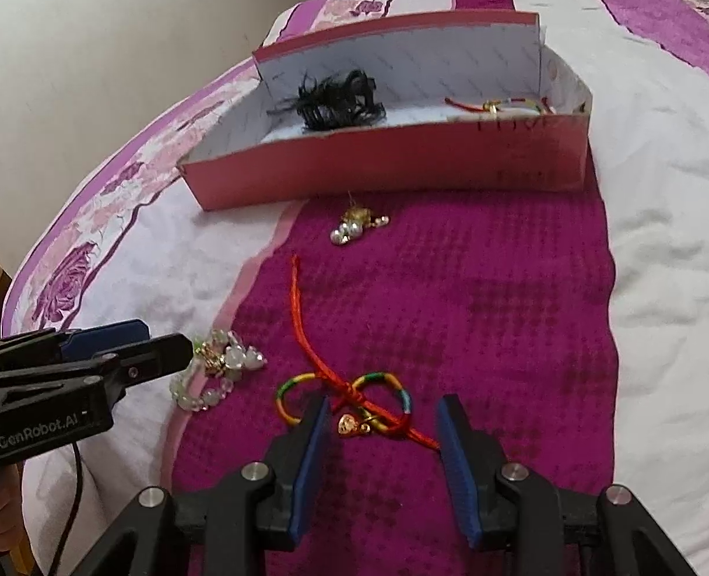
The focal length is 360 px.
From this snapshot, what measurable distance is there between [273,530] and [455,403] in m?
0.07

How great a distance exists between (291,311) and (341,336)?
0.098 ft

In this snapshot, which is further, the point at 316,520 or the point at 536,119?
the point at 536,119

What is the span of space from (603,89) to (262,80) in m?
0.34

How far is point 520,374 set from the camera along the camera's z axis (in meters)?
0.11

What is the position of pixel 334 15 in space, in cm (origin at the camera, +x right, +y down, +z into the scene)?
(-8.2, -88.9, 91.4)

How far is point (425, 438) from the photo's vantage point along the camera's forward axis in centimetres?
11.2

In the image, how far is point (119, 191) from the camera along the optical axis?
1.338ft

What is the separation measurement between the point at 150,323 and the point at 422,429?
17.8 cm

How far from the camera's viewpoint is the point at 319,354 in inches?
5.77

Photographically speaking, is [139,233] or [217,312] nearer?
[217,312]

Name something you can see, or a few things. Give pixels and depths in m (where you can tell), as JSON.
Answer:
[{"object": "red cord bracelet", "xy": [497, 108]}, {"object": "black hair clip", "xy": [340, 102], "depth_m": 0.254}, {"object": "multicoloured cord bracelet", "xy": [381, 378]}, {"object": "red box", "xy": [381, 169], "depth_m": 0.196}]

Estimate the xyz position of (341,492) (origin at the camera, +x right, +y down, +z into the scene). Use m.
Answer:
(-0.005, 0.070, 0.109)

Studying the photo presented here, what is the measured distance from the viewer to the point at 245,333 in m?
0.17

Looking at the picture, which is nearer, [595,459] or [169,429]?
[595,459]

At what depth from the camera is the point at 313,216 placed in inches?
8.29

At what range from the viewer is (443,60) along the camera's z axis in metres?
0.27

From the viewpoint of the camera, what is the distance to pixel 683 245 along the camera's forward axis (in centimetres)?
12.1
